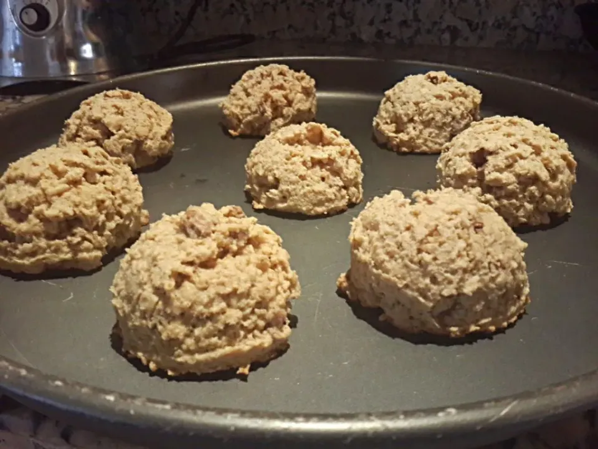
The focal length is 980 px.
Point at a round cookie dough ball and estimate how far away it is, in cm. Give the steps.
Pixel: (436, 264)
Edges: (349, 239), (528, 288)
Span in pixels = √((528 − 349)² + (288 − 239)²) = 186 px
Real span ≈ 5.9 cm
Depth = focal length × real span ÷ span in pixels = 980 × 5.9 ÷ 186 = 31.1 cm
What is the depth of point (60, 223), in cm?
34.0
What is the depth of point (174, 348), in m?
0.293
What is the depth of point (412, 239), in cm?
31.2
